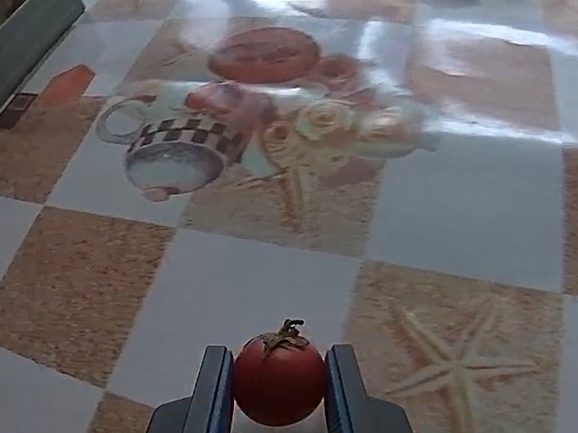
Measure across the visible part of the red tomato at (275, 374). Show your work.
Actual size: about 2.3 cm
Edges: (255, 336), (300, 421)
Size in pixels = sqrt((300 - 255)^2 + (421 - 336)^2) = 96 px
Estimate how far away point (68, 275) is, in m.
0.175
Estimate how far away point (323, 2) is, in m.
0.241
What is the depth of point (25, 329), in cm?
16.5
